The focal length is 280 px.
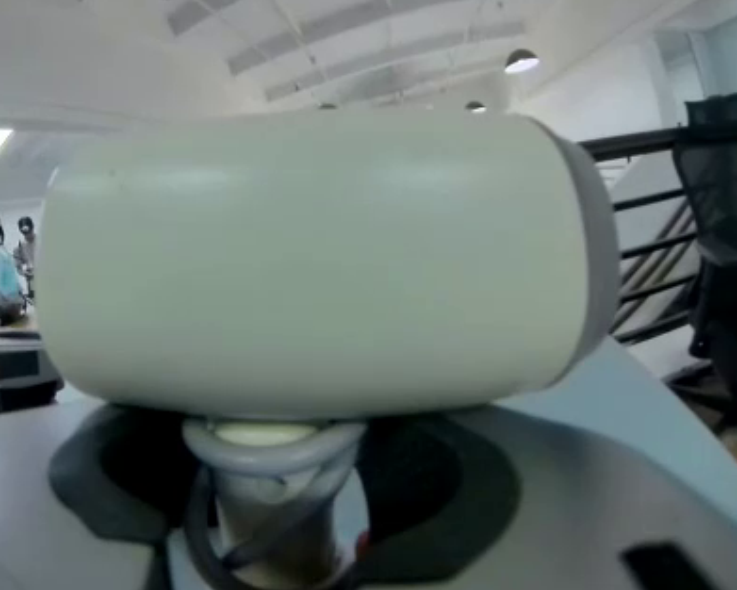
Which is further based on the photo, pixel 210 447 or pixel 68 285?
pixel 210 447

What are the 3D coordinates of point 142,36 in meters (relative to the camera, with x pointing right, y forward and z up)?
(-2.510, 1.752, 3.022)

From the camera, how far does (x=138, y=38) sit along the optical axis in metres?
1.718

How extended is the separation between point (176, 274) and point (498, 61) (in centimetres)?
806.3

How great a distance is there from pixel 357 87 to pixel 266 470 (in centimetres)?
743.5

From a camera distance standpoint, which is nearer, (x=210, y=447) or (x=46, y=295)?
(x=46, y=295)

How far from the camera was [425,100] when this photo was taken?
21.033 ft

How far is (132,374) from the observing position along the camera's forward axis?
0.157ft

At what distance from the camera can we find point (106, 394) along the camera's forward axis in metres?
0.052

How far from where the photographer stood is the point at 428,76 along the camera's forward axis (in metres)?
5.589

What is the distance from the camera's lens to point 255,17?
255.8cm

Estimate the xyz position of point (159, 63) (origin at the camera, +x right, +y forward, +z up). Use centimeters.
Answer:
(-247.2, 212.9, 286.4)

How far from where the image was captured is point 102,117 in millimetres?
1601

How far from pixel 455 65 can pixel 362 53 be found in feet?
7.540

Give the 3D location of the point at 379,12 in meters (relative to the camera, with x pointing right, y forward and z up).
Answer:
(0.481, 3.135, 4.205)

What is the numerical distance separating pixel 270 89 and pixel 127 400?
6554 mm

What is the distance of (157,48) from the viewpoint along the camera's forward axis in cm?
203.4

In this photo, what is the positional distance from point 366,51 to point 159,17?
385.3 centimetres

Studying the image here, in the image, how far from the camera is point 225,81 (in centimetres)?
348.5

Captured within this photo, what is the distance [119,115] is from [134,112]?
0.749ft
